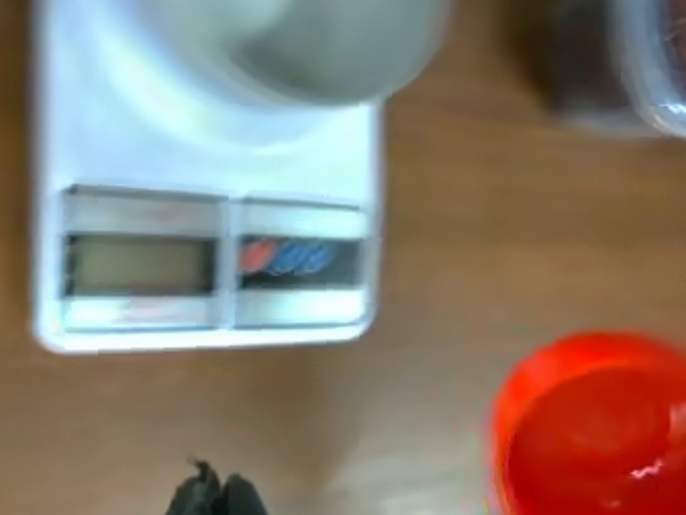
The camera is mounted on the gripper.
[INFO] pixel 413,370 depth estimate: 355 mm
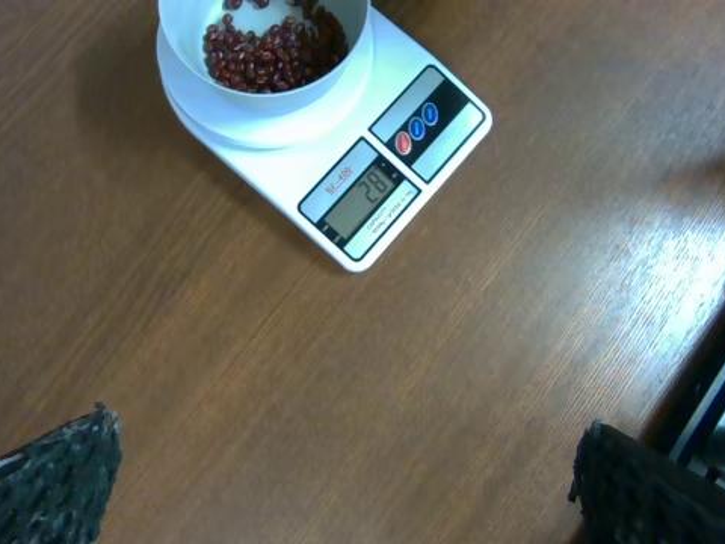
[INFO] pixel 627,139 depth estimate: 370 mm
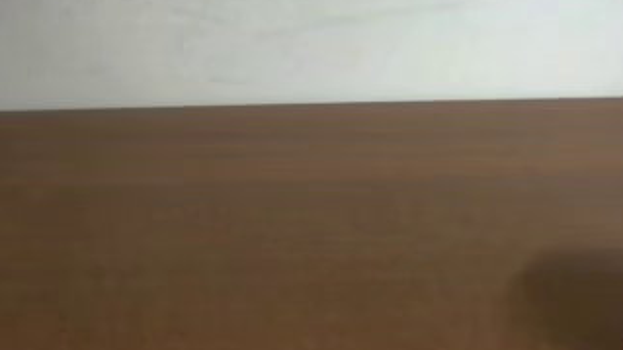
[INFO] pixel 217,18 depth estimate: 584 mm
